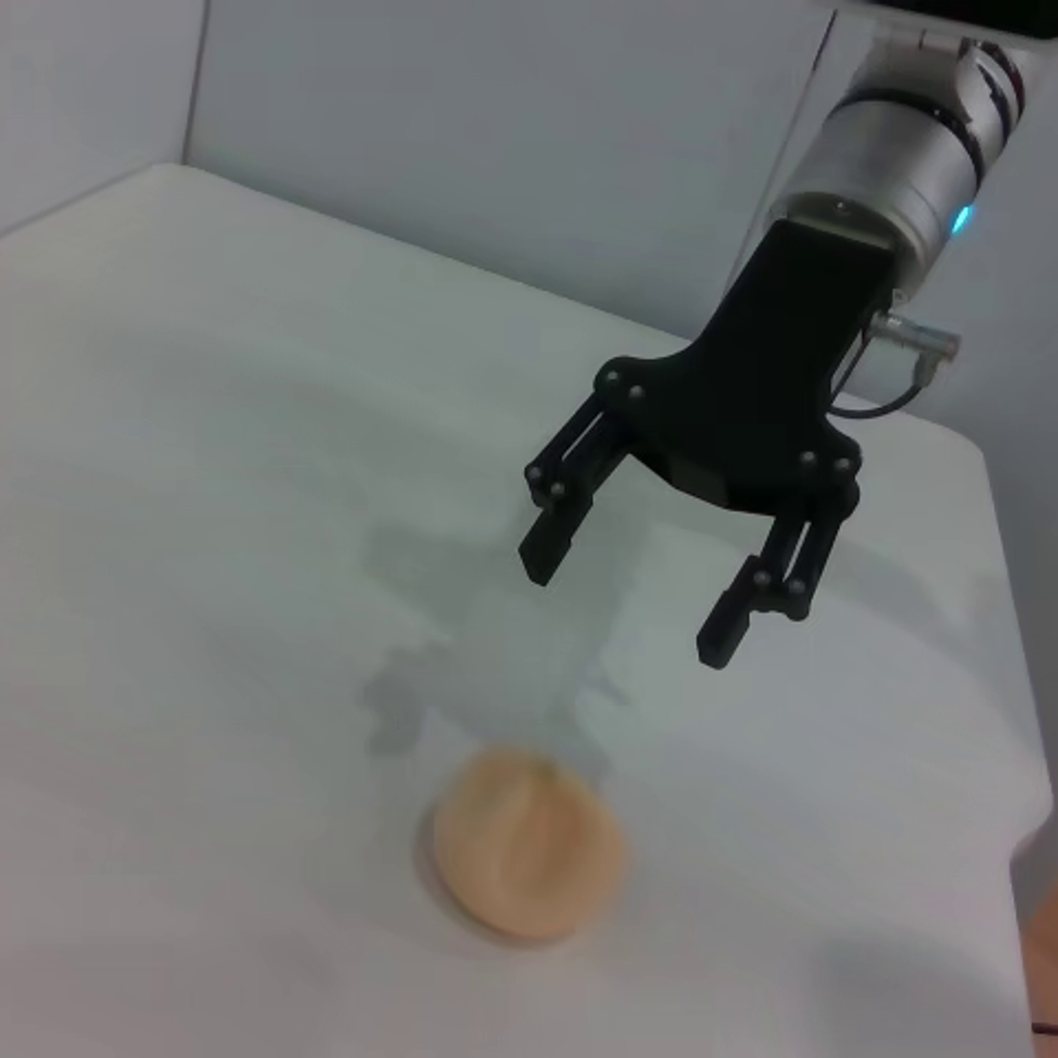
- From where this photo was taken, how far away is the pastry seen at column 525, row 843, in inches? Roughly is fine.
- I'd estimate 18 in.
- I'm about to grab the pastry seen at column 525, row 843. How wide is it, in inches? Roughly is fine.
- I'd say 3 in.
